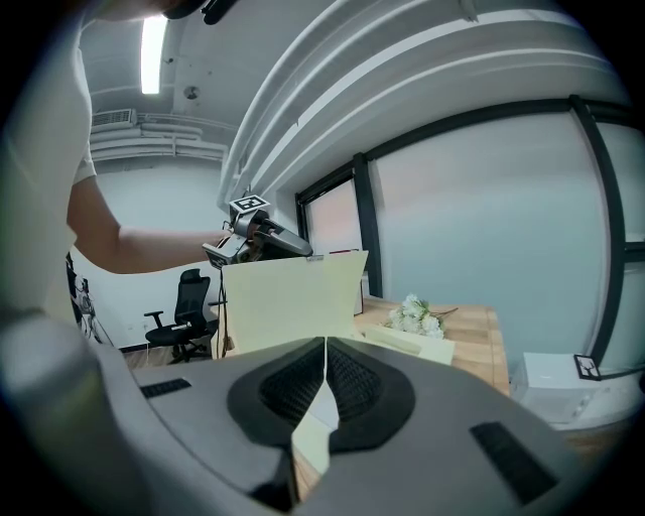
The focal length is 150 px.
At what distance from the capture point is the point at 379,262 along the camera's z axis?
1133 millimetres

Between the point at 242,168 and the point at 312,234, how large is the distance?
5.319ft

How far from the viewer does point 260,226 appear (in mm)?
264

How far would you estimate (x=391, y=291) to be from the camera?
111.4 centimetres

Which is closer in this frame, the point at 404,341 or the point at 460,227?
the point at 404,341

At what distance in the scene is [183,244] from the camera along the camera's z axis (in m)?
0.21

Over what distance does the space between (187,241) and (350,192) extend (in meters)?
1.28

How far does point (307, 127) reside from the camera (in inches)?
37.62

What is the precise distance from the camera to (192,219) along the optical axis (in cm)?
175.9

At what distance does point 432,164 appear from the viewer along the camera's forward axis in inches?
30.16

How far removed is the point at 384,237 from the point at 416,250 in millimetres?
263

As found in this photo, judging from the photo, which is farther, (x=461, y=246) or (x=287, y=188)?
(x=287, y=188)

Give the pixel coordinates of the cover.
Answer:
(288, 303)

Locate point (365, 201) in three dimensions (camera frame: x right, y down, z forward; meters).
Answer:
(0.302, -0.461, 1.086)

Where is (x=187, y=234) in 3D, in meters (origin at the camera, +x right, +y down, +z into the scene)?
(-0.250, -0.051, 0.220)

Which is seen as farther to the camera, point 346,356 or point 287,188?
point 287,188

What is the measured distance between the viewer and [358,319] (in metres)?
0.56

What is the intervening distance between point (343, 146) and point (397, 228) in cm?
72.7
